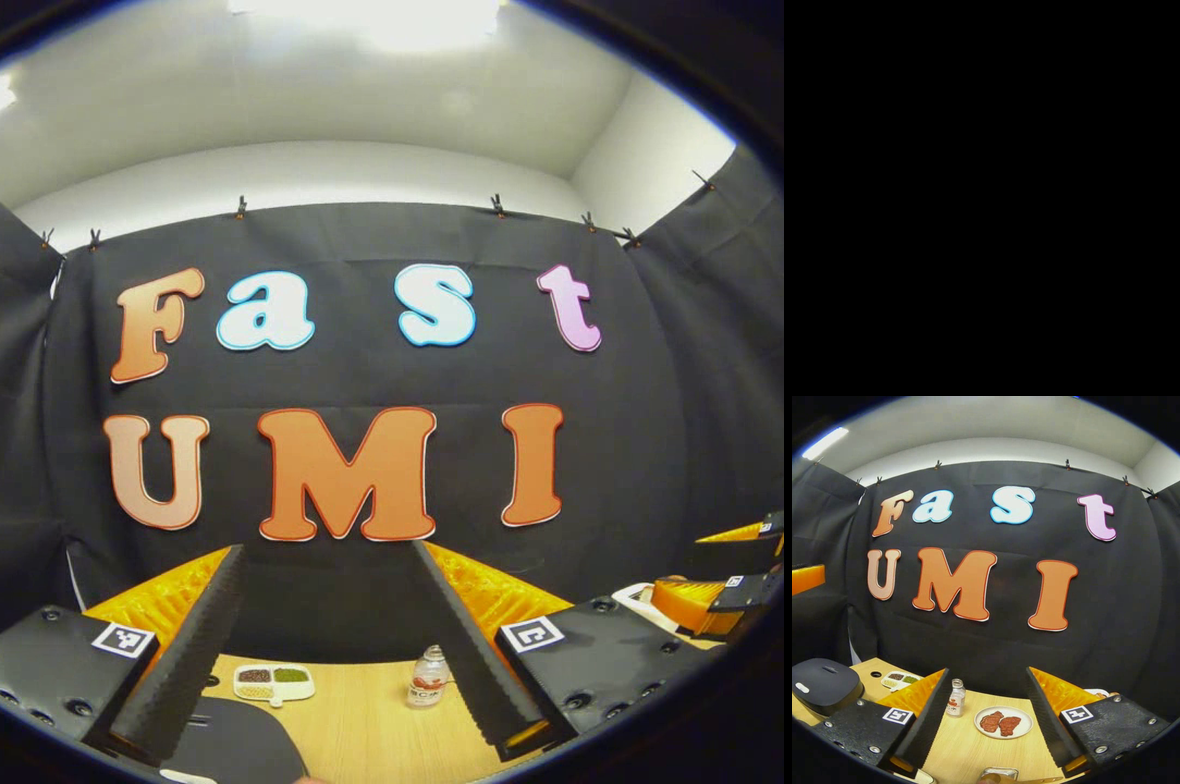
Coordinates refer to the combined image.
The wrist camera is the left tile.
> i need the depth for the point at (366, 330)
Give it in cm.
~74.5 centimeters
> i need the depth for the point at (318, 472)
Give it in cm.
~66.7 centimeters
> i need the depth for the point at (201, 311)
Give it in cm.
~76.2 centimeters
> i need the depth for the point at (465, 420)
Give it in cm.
~68.5 centimeters
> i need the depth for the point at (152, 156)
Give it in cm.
~99.9 centimeters
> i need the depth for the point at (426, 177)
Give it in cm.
~109.5 centimeters
